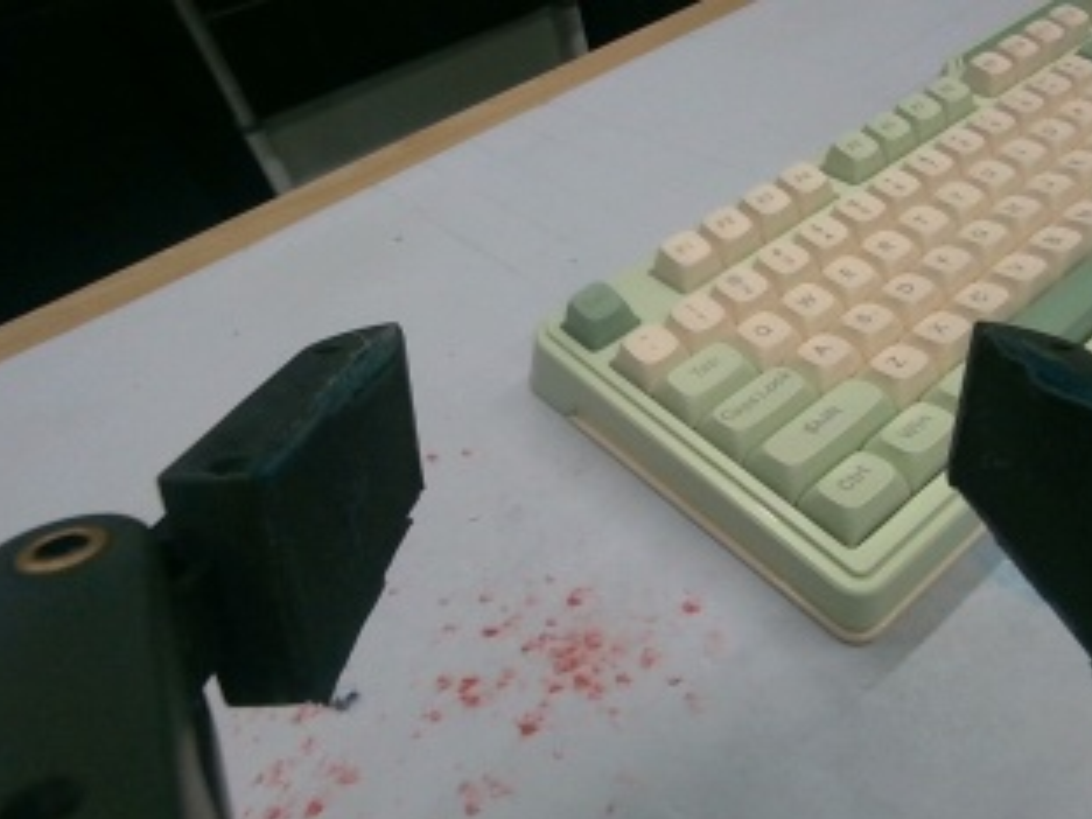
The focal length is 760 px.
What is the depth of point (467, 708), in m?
0.190
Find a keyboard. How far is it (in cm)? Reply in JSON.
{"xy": [1065, 194], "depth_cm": 25.4}
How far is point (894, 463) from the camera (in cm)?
18.9
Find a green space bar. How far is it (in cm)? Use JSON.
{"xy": [1072, 309], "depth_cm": 21.4}
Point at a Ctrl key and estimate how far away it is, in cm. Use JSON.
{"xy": [862, 491], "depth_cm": 18.1}
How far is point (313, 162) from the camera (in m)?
1.577
